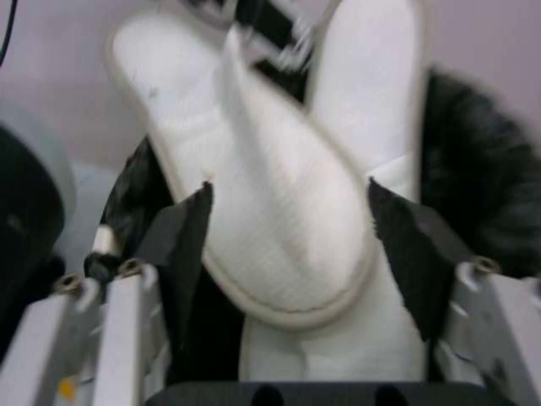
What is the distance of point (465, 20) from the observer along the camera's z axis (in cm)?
60.8

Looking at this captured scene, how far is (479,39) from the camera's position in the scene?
62.9cm

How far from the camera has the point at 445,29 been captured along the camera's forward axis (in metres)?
0.616

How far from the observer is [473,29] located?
2.027 ft
